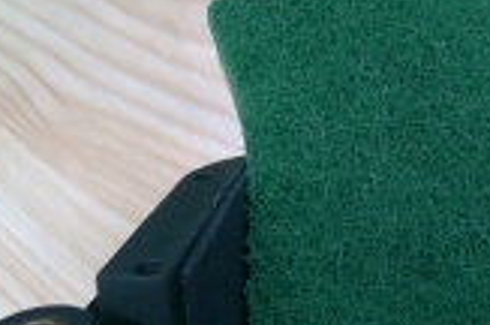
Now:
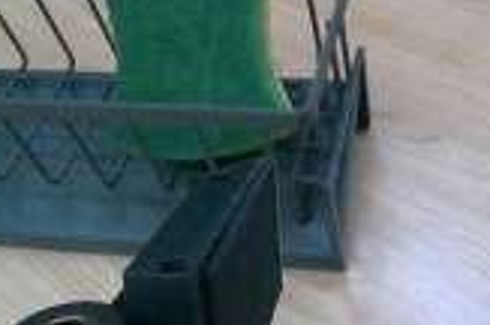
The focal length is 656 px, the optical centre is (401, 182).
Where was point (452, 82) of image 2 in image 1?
out of view
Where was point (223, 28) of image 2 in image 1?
out of view
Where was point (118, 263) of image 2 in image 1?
out of view
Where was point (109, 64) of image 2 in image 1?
out of view
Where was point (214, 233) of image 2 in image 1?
on the gripper
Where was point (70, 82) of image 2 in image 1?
out of view
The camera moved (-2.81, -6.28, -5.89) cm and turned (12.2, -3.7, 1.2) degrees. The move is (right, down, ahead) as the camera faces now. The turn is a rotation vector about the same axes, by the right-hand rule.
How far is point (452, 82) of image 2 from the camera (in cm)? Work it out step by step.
Same point in image 1: out of view, so can't triangulate
Depth by eye ~ 38.3 cm
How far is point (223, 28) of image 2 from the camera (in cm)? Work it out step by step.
Same point in image 1: out of view, so can't triangulate
Depth by eye ~ 26.2 cm
